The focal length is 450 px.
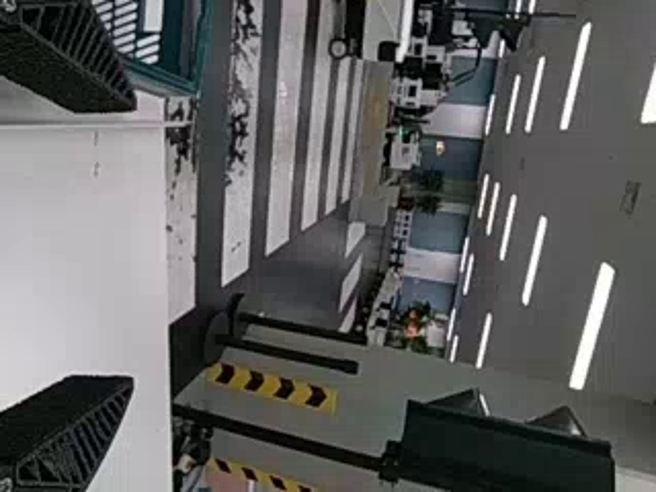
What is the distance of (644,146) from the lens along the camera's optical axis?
359.6 cm

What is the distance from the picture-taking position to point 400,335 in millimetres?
11278

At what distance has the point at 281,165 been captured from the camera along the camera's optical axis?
3.446 metres

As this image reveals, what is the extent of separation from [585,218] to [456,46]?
715.0 cm

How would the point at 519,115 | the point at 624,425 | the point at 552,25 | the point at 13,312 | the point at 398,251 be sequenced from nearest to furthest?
the point at 13,312 < the point at 624,425 < the point at 552,25 < the point at 519,115 < the point at 398,251

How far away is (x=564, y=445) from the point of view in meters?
1.623

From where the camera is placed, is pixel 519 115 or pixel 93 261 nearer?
pixel 93 261

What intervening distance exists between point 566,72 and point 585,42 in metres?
0.634

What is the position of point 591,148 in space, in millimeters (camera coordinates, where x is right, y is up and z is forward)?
(2747, 1021, 4773)

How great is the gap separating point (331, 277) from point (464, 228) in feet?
32.084

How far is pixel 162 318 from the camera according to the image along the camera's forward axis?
0.690m

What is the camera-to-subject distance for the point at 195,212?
2253 millimetres

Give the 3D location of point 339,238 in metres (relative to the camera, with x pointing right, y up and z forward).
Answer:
(0.147, 0.100, 6.297)

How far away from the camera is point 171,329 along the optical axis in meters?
2.191

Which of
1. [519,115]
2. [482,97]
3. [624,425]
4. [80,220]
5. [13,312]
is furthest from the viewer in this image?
[482,97]

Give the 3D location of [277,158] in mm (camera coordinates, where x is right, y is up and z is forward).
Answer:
(-381, 654, 3320)

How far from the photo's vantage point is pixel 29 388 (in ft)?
1.489

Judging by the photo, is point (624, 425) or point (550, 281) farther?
point (550, 281)

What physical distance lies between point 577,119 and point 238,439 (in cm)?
515.8

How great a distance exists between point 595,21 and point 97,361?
21.181 ft

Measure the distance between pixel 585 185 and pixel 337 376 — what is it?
11.774 ft

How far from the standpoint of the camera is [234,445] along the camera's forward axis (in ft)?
8.980

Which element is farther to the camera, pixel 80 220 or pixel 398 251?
pixel 398 251
